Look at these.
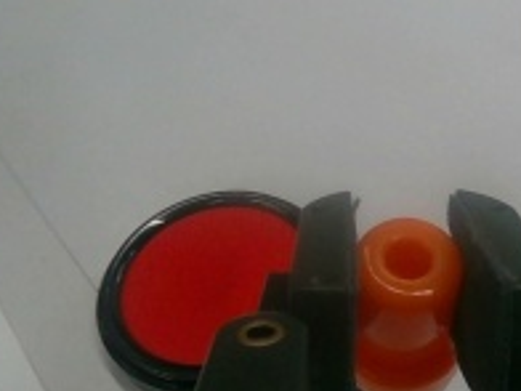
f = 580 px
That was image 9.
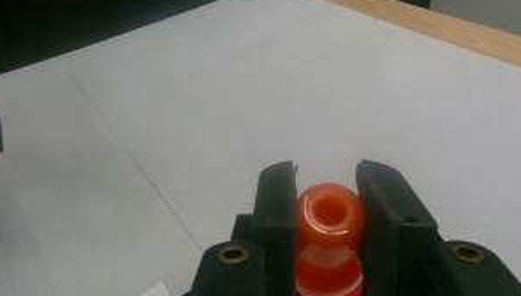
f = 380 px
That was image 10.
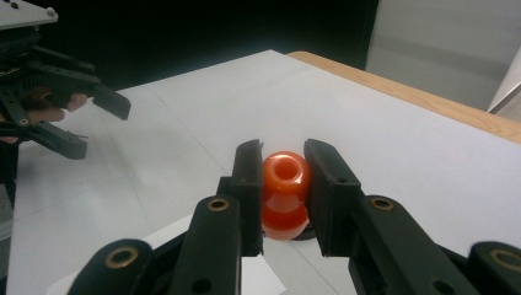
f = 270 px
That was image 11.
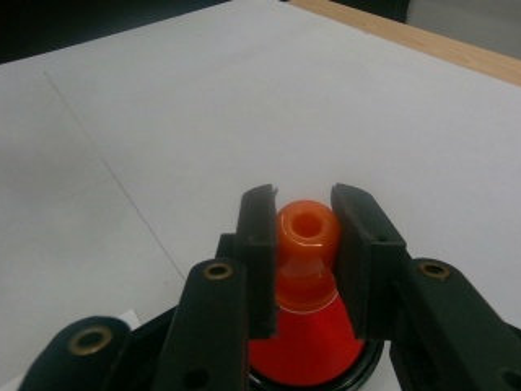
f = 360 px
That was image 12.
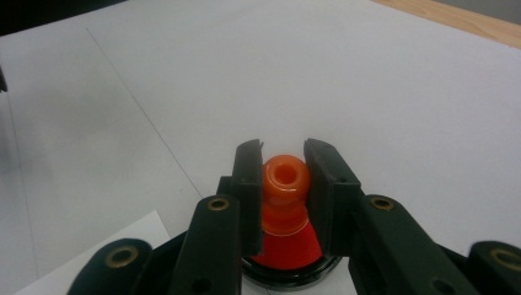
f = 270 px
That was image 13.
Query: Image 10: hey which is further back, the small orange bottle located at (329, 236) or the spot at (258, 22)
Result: The spot at (258, 22)
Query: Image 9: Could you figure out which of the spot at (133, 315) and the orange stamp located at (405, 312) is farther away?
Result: The spot at (133, 315)
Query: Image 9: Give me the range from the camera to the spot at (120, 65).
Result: 11.1 inches
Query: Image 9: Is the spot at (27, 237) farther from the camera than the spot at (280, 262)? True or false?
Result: True
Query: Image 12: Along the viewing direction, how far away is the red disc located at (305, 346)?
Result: 5.3 inches
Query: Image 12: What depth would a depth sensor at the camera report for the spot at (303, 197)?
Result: 8.2 inches
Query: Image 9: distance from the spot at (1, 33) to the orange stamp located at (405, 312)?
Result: 11.6 inches
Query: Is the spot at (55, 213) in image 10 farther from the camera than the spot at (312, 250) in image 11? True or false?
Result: True
